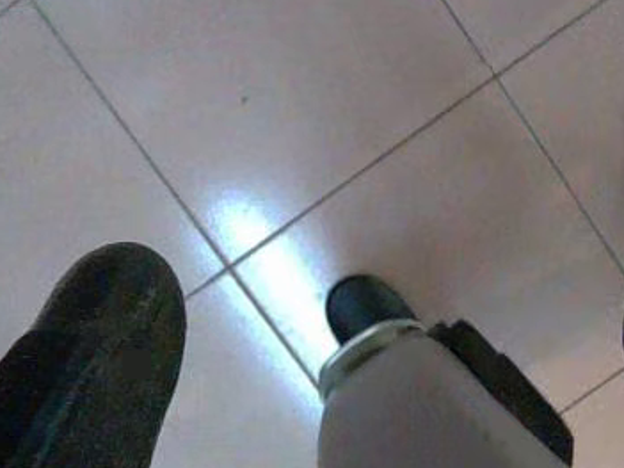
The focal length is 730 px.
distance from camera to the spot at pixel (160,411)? 9.7 centimetres
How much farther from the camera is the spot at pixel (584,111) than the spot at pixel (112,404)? 55.5 centimetres
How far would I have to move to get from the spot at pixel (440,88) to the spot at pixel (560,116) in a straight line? 11.2 centimetres
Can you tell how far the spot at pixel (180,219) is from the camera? 64.8 centimetres
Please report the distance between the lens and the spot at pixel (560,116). 63.2 centimetres
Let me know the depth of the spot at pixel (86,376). 7.1 centimetres
